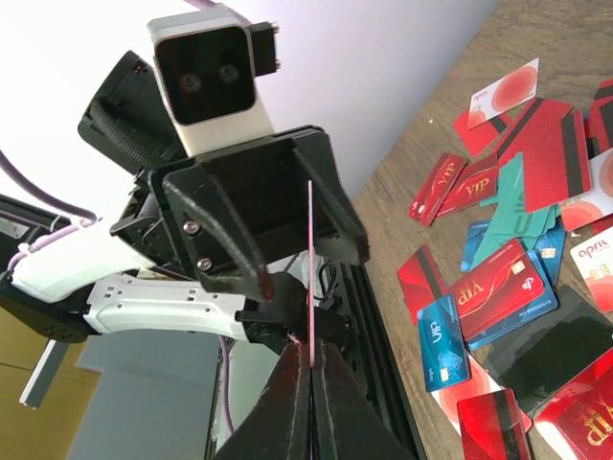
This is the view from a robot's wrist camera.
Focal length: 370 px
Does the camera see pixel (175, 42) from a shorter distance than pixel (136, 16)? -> Yes
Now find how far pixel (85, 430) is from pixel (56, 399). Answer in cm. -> 31.4
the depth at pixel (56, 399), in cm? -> 254.9
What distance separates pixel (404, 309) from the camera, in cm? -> 43.1
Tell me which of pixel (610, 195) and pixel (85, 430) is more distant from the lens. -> pixel (85, 430)
